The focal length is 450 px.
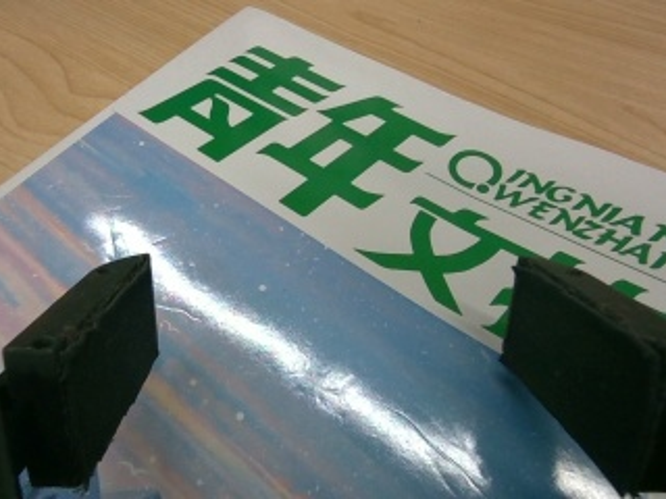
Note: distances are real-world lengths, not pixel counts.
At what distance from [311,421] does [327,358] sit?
0.015 meters

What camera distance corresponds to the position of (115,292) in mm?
72

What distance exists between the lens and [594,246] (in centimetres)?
12.5

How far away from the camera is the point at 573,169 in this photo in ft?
0.458

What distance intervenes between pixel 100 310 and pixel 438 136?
4.48 inches

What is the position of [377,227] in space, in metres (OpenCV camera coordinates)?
(0.012, -0.006, 0.127)

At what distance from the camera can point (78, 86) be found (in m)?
0.179

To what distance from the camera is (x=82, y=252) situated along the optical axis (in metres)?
0.120

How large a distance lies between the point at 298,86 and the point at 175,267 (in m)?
0.078

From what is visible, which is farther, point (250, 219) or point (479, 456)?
point (250, 219)

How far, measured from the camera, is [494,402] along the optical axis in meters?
0.104

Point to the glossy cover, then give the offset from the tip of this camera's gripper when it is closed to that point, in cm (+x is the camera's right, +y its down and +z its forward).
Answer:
[298,156], offset (-0.9, -3.5, 2.7)

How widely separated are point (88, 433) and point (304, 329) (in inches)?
2.24

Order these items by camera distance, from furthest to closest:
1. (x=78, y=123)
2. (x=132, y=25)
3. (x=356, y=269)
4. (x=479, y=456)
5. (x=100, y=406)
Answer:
(x=132, y=25) → (x=78, y=123) → (x=356, y=269) → (x=479, y=456) → (x=100, y=406)

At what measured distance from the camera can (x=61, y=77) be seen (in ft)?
0.593

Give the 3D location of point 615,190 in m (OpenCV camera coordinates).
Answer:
(0.079, -0.017, 0.135)

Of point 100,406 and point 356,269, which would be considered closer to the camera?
point 100,406

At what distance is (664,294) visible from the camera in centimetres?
11.8
